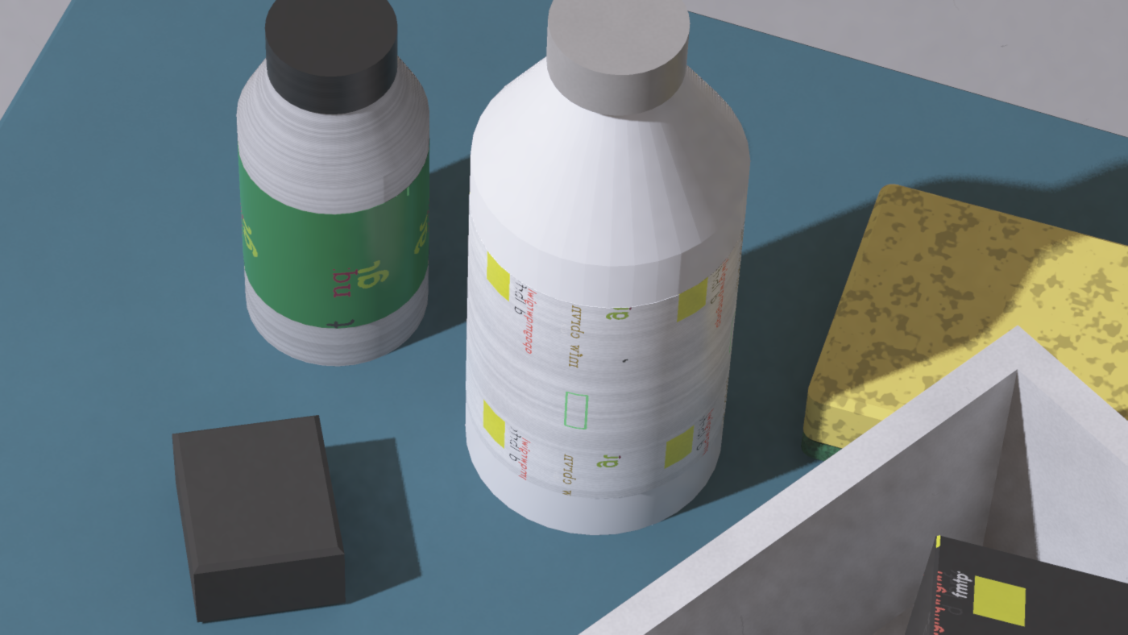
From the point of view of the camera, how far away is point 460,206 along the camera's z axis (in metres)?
1.018

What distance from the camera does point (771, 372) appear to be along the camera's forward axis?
0.989m

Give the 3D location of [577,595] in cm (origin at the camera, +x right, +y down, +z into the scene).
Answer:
(0.3, 6.4, 94.7)

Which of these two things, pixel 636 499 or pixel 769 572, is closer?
pixel 769 572

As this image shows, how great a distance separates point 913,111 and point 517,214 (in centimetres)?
19.1

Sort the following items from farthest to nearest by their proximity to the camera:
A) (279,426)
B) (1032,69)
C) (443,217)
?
(1032,69) > (443,217) > (279,426)

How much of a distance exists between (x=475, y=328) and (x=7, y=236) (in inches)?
5.65

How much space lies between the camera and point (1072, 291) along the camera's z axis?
0.975 m

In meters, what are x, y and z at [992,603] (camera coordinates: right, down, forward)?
(0.089, 0.059, 0.849)

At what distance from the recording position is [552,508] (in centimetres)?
95.2

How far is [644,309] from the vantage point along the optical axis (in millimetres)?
891

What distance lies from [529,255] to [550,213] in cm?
1.2

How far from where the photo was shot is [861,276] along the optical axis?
3.202 feet

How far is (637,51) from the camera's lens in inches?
33.73

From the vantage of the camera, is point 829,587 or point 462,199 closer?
point 829,587

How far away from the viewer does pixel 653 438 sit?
932 millimetres

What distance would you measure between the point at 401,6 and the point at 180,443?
16.6 centimetres
